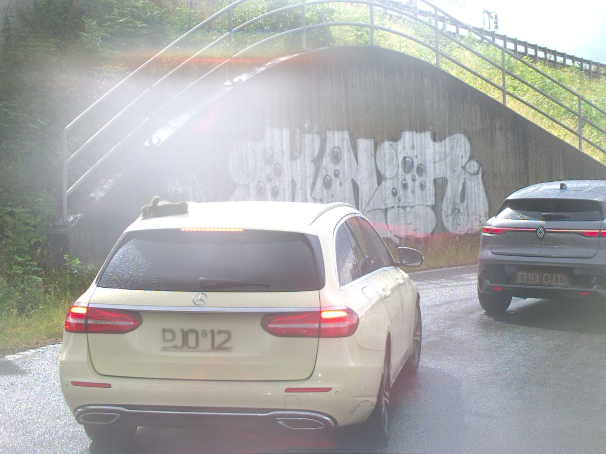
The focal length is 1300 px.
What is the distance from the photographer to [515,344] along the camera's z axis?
1266cm

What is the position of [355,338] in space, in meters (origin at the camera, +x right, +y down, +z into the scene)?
(0.28, 0.59, 6.88)

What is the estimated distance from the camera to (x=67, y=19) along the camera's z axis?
23040mm

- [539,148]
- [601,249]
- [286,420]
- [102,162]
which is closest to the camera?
[286,420]

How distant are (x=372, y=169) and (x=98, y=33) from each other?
5.19 metres

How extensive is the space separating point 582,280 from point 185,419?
25.8 feet

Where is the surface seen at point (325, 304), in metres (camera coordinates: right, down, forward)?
(0.12, 0.41, 6.83)

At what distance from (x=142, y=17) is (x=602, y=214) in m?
10.5

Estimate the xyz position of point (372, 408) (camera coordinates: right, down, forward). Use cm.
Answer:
(37, 98, 704)

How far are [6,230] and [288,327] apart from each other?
37.6 feet

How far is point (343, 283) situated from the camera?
23.5 ft

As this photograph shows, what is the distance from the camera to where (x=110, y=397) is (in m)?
6.86

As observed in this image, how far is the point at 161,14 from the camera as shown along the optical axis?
22.0 meters

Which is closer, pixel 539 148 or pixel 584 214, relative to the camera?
pixel 584 214

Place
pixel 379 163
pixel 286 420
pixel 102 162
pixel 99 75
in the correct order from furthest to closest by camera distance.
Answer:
pixel 379 163 → pixel 99 75 → pixel 102 162 → pixel 286 420

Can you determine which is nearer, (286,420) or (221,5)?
(286,420)

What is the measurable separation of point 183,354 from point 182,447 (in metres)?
0.48

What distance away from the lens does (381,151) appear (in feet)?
74.3

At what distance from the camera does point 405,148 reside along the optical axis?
910 inches

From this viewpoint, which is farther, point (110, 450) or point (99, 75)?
point (99, 75)

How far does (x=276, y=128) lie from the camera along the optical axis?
2067cm

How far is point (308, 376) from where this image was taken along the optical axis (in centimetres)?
681

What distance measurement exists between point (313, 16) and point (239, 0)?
1.99 metres
